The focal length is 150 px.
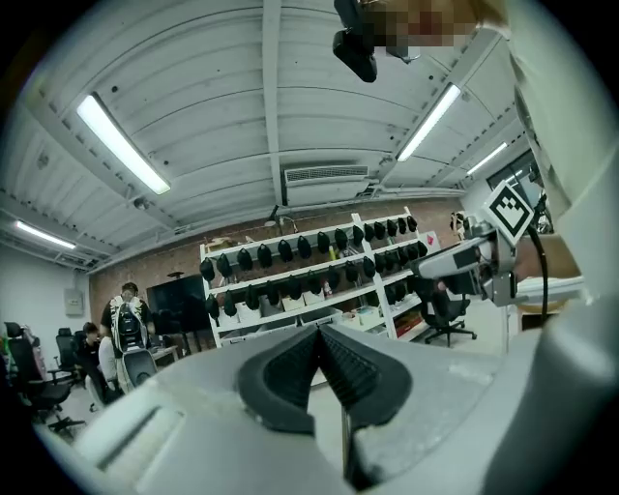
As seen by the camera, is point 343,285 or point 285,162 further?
point 343,285

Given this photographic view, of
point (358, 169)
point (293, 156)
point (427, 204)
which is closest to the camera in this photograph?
point (293, 156)

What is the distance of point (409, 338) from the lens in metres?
1.53

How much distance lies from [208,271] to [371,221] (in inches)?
81.29

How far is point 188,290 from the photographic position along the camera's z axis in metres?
1.49

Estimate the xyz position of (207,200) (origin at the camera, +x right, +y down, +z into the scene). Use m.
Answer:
(-1.655, -0.817, 1.914)

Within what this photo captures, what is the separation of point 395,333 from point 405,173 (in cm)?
293.2

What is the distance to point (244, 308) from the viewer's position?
140.8 cm

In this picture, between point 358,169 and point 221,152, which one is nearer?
point 221,152

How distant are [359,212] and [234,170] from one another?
2142mm

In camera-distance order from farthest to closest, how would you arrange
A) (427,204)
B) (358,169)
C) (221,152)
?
(427,204) > (358,169) > (221,152)

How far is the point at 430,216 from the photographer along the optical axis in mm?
2860

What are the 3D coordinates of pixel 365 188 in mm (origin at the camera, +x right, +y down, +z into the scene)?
(864, -1084, 2245)

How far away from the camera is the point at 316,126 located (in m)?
1.32

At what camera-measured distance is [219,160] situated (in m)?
1.35

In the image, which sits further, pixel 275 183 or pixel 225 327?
pixel 275 183

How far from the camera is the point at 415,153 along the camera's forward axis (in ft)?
6.38

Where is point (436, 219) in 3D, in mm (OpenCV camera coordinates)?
(2976, -795, 2863)

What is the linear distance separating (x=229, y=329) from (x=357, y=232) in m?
1.81

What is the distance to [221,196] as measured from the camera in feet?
6.42

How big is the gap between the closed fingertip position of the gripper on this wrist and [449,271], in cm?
16.7

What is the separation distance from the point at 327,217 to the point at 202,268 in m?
1.99

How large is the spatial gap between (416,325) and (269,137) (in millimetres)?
2950

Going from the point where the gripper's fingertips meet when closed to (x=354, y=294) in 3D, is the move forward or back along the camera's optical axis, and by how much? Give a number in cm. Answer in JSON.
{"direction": "forward", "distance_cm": 150.2}

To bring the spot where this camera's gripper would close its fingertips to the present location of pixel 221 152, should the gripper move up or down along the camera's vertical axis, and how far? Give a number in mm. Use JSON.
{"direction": "up", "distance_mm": 1172}

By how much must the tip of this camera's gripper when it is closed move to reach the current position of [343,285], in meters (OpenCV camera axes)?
(0.458, 0.454, 2.068)

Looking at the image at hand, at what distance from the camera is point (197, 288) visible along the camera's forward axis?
1512 millimetres
